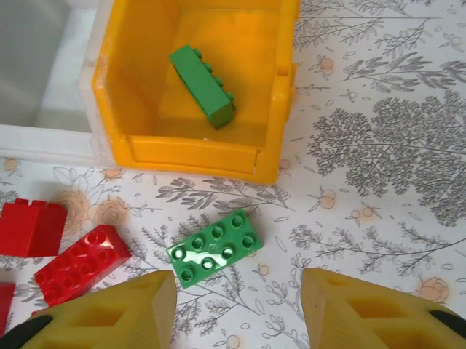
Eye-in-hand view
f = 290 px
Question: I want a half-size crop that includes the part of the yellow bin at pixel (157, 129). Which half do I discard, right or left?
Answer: right

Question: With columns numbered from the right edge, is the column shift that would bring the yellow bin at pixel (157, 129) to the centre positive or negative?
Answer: negative

